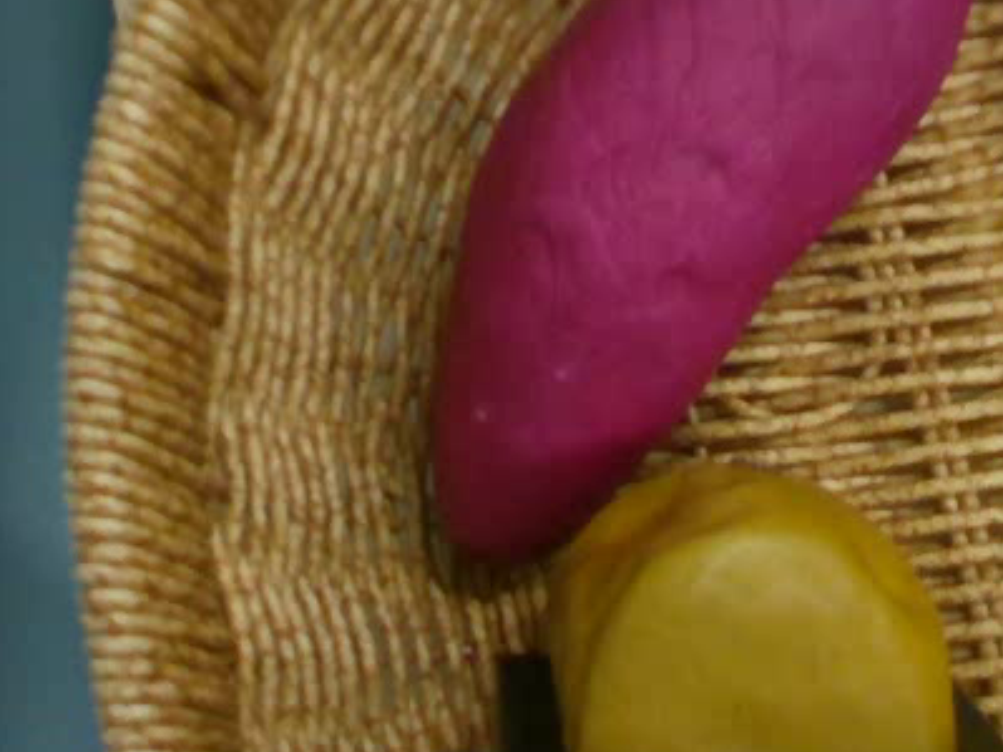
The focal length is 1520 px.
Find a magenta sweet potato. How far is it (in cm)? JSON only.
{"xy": [697, 187], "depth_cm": 19.3}
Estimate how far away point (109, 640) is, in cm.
20.0
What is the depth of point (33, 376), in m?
0.302
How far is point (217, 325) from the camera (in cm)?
22.3
